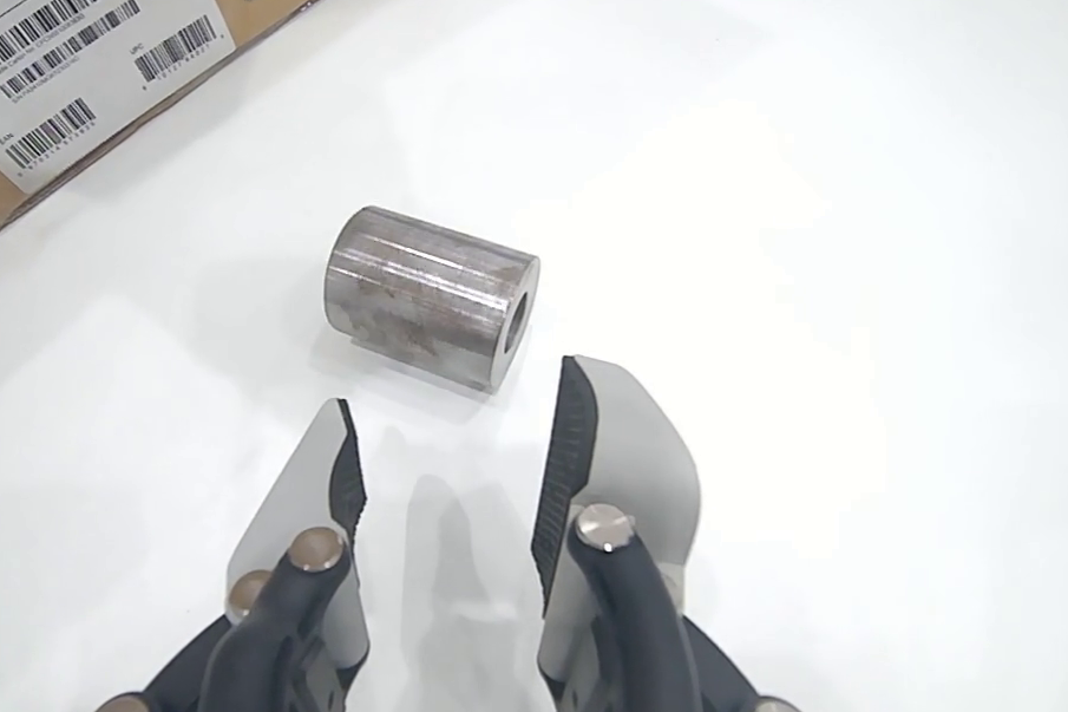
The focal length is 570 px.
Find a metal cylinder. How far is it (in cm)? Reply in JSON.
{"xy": [432, 313], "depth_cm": 14.5}
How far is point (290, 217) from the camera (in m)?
0.197
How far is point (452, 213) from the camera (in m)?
0.191
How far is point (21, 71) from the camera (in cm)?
17.8
